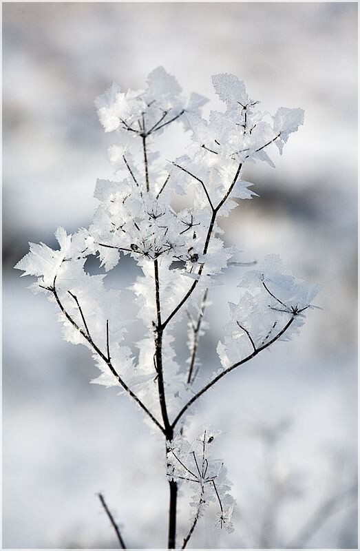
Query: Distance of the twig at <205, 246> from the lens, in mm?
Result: Around 300 mm.
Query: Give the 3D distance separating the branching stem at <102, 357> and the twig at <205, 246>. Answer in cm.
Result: Around 7.2 cm.
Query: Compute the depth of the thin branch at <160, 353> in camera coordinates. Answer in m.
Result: Around 0.315 m.
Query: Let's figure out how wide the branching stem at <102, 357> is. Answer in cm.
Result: Around 0.2 cm.
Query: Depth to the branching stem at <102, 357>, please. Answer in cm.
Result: Around 31.2 cm.
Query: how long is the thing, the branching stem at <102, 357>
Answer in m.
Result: Around 0.086 m.
